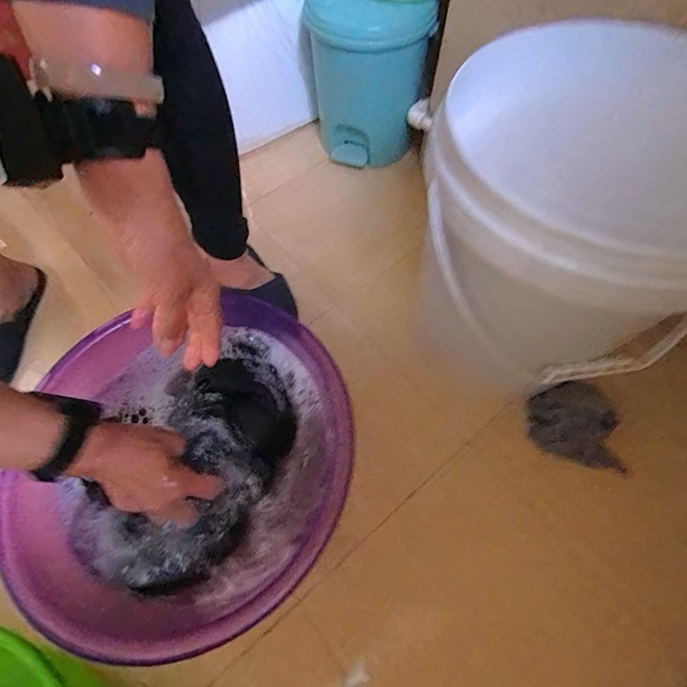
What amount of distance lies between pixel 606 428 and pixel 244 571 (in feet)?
1.567

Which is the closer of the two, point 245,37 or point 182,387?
point 182,387

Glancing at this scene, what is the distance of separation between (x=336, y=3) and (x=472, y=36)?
23.3 centimetres

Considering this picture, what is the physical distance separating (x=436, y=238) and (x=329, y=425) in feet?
0.847

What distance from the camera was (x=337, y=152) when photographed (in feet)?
2.549

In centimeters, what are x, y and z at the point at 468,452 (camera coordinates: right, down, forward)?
(17.1, 14.9, 52.9)

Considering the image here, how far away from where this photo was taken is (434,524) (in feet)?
1.601

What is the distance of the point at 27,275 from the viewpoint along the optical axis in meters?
0.635

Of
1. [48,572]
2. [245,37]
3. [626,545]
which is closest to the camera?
[48,572]

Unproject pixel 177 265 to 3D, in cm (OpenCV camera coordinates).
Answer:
(-12.9, -6.1, 29.3)

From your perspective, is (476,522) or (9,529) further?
(476,522)

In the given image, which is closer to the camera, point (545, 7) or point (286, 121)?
point (545, 7)

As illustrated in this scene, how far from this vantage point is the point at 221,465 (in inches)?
17.27

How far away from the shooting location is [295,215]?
29.78 inches

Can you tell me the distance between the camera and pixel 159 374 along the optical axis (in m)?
0.507

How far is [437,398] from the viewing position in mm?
567

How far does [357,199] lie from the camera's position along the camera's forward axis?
0.765 metres

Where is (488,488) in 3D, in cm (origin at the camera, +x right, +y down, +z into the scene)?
(18.9, 18.8, 50.3)

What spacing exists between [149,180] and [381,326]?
419 millimetres

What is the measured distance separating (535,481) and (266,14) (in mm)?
903

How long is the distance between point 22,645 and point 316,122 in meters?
0.922

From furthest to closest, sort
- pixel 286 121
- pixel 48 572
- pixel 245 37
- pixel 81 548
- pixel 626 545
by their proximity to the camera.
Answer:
pixel 286 121
pixel 245 37
pixel 626 545
pixel 81 548
pixel 48 572

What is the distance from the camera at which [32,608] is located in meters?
0.348
